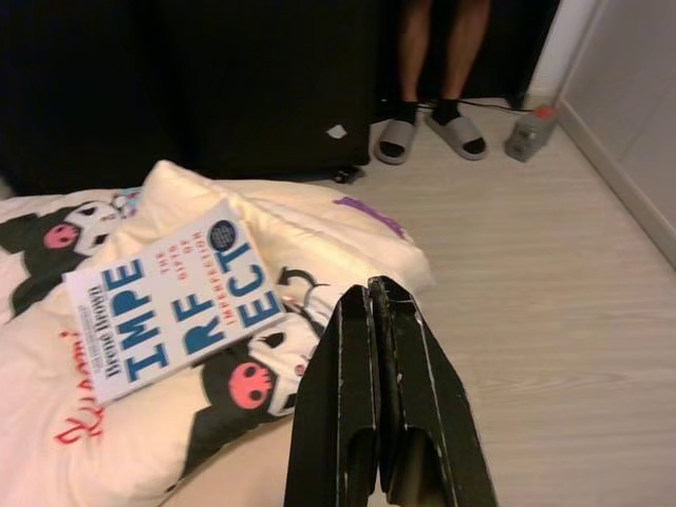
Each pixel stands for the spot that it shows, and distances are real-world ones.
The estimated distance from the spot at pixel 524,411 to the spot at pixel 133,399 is 714 mm.
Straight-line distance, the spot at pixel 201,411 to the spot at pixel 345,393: 338 mm.
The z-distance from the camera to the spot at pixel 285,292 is 431 mm.
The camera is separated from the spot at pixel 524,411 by 831 mm.
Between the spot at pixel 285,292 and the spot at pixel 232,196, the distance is 134 mm.
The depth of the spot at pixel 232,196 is 488 mm.
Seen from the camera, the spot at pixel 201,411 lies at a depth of 366 mm.
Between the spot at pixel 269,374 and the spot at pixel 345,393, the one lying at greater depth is the spot at pixel 269,374.
